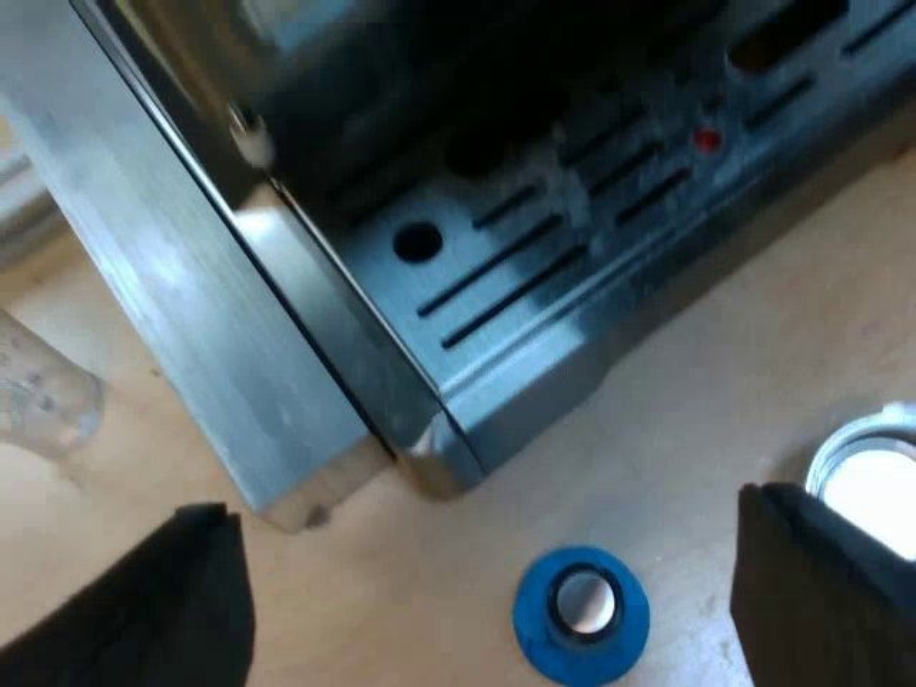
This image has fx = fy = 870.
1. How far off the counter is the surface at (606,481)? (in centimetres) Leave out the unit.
0
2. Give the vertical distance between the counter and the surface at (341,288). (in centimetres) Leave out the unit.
6
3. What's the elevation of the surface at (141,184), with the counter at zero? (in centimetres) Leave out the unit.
5
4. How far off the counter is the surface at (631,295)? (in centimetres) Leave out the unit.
5
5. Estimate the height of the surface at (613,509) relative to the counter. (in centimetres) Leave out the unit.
0
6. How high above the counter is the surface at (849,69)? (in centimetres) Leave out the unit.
6
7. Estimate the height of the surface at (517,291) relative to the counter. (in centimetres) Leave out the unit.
6
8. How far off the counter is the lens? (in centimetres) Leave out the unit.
35
